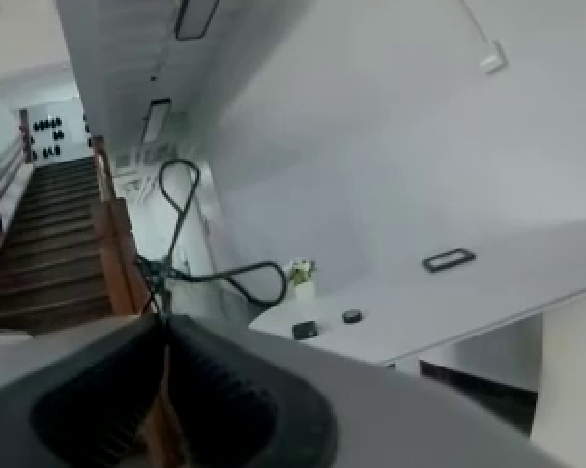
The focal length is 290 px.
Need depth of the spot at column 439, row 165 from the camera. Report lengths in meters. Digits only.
1.28
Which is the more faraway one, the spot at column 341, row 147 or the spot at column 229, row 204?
spot at column 229, row 204
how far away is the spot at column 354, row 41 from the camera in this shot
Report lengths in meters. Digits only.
1.35
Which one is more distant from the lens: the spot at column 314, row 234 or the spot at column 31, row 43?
spot at column 31, row 43
